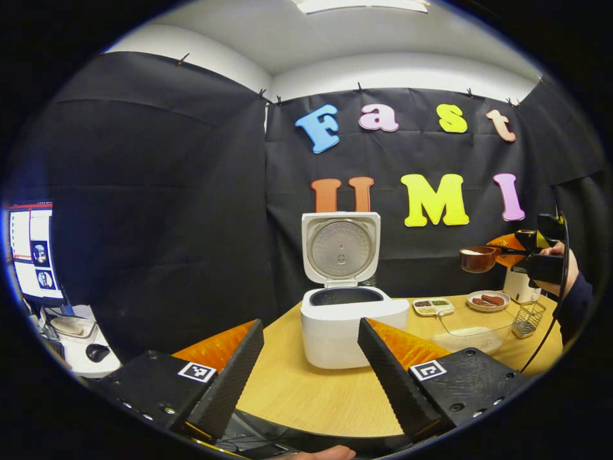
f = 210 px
For this image, determine the depth of the white rice cooker. around 12.8 inches
Tell me the distance from the viewpoint to pixel <266, 271>. around 43.1 inches
What's the camera depth reading for the divided dish? around 24.6 inches
